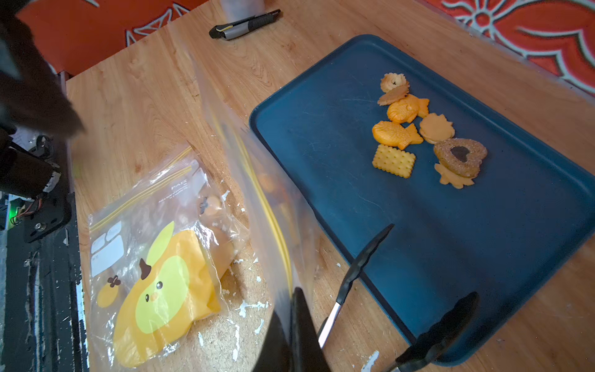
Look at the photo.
From where the picture was taken, the surface at (x=189, y=237) is about ten inches away.
Straight-line distance, the surface at (x=495, y=72) to the surface at (x=212, y=100): eighteen inches.
The range from the camera to the surface at (x=212, y=100) is fifteen inches.
Between the surface at (x=325, y=232) and the surface at (x=189, y=237), the distance is seven inches.
The segment joining the surface at (x=460, y=214) and the surface at (x=191, y=233) has a length of thirteen inches.
The picture puts the surface at (x=325, y=232) at a depth of ten inches.
Comparing the surface at (x=460, y=214) and the surface at (x=495, y=72), the smaller distance from the camera belongs to the surface at (x=460, y=214).
Along the camera's viewing axis, the surface at (x=144, y=247) is ten inches out.
